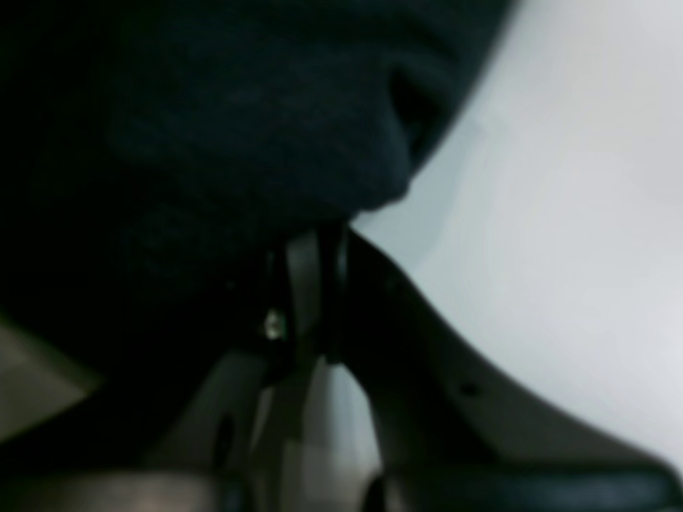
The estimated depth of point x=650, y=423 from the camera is 4 in.
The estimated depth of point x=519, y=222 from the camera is 4 in.
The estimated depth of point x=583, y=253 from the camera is 4 in.
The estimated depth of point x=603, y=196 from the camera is 4 in.
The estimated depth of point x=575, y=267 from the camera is 4 in.
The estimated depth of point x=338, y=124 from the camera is 4 in.
